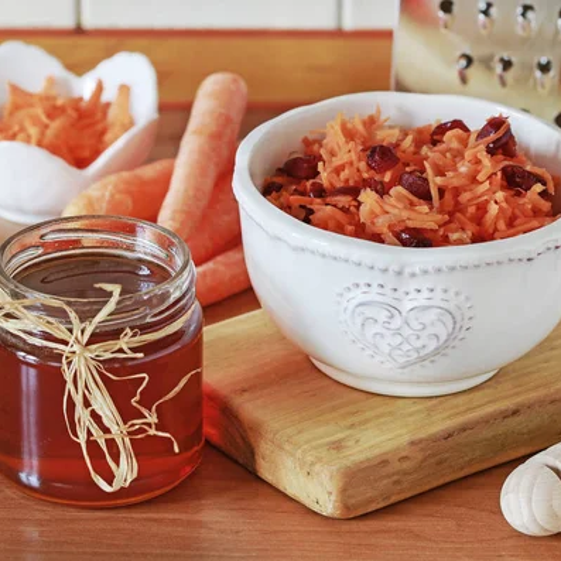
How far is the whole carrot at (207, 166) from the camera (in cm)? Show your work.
Endpoints: (230, 72), (180, 237)
Physical span ≈ 7.1 cm
Apparent span = sqrt((230 - 180)^2 + (237 - 72)^2) = 172 px
Focal length ≈ 2200 px
Depth = focal length * physical span / apparent span = 2200 * 7.1 / 172 = 90.8 cm
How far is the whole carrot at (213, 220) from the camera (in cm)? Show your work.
Endpoints: (231, 175), (190, 251)
Physical span ≈ 3.5 cm
Apparent span = sqrt((231 - 190)^2 + (251 - 175)^2) = 86 px
Depth = focal length * physical span / apparent span = 2200 * 3.5 / 86 = 89.5 cm
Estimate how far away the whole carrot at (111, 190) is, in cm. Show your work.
Endpoints: (65, 207), (158, 212)
Physical span ≈ 3.8 cm
Apparent span = sqrt((158 - 65)^2 + (212 - 207)^2) = 93 px
Depth = focal length * physical span / apparent span = 2200 * 3.8 / 93 = 89.9 cm
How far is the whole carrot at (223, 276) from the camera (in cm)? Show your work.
Endpoints: (195, 288), (246, 266)
Physical span ≈ 2.2 cm
Apparent span = sqrt((246 - 195)^2 + (288 - 266)^2) = 56 px
Depth = focal length * physical span / apparent span = 2200 * 2.2 / 56 = 86.4 cm
